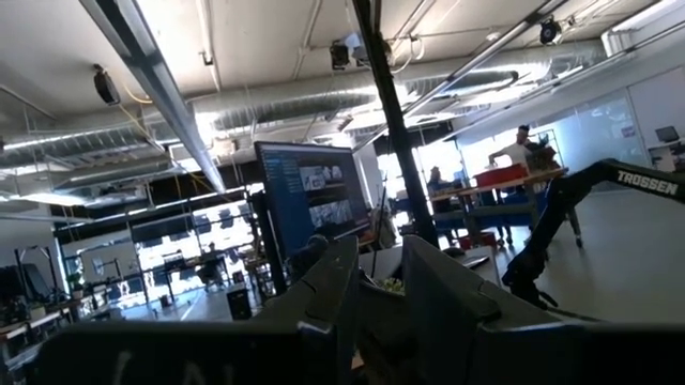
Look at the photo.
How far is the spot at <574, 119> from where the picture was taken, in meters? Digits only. 5.014
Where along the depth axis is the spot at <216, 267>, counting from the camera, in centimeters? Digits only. 478.9
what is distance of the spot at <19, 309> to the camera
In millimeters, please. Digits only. 3507
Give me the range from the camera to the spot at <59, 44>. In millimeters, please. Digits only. 2595
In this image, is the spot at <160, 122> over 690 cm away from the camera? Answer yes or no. No.
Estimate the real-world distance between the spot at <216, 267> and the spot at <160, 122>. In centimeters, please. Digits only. 211.5
